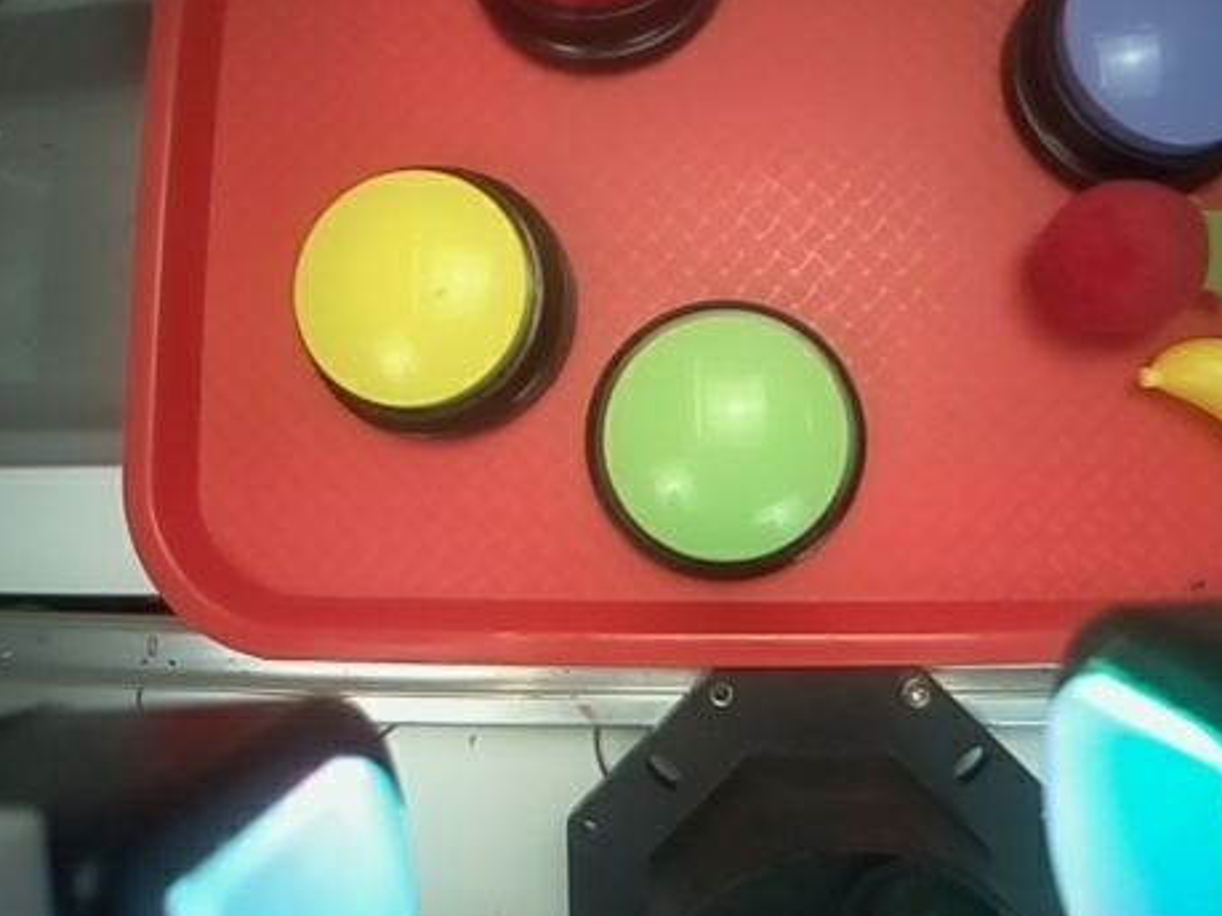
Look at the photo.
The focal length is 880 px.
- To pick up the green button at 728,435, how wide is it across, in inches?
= 3.1
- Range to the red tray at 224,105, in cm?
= 28.9
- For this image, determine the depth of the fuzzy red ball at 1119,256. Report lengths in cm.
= 25.5
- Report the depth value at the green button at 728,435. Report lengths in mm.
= 252
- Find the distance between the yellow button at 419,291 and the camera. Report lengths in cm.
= 24.9
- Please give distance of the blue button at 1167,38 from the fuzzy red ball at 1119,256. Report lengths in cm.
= 7.4
